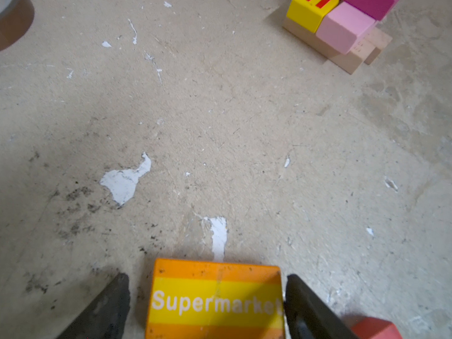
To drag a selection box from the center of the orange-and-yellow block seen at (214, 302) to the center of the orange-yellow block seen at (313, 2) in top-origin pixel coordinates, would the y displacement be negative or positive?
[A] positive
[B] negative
B
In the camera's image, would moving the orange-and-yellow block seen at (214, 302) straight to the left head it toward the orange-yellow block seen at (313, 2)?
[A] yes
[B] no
B
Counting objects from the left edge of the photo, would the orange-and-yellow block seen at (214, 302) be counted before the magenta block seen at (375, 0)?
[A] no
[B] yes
B
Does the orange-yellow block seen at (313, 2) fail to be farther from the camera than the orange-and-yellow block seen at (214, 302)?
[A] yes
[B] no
B
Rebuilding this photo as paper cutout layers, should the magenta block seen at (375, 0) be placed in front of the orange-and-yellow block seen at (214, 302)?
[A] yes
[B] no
B
